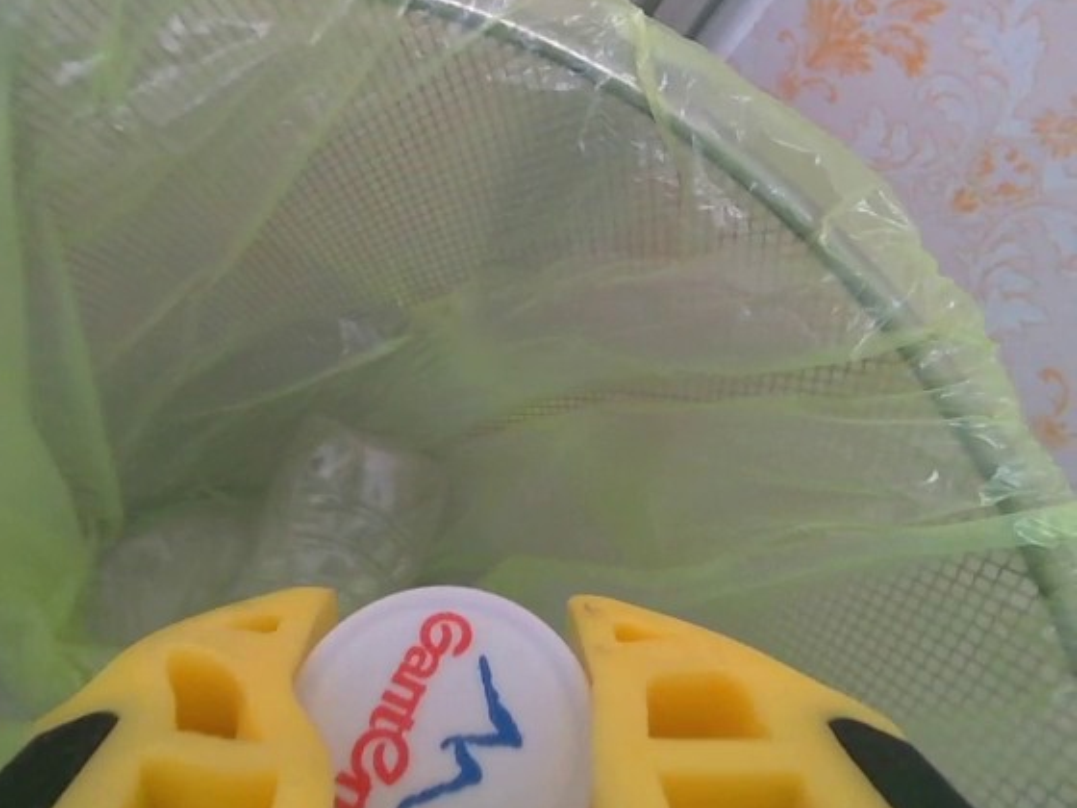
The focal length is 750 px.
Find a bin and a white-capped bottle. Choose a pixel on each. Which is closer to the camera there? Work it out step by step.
Bin: at (770, 220), depth ≈ 17.0 cm
White-capped bottle: at (441, 722), depth ≈ 6.3 cm
Compare the depths: 6.3 < 17.0
Answer: white-capped bottle
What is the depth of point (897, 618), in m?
0.165
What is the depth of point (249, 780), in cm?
5.6
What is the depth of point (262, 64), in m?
0.148
